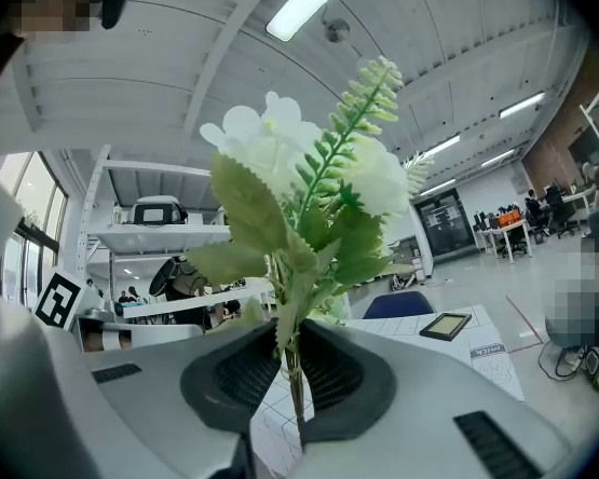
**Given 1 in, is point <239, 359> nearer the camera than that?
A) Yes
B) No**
B) No

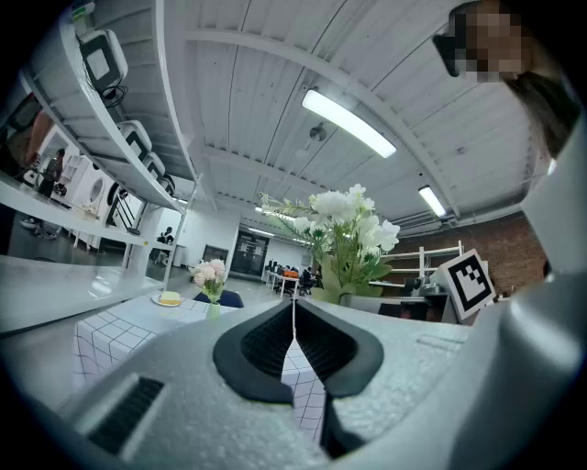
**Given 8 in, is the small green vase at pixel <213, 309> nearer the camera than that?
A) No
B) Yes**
A) No

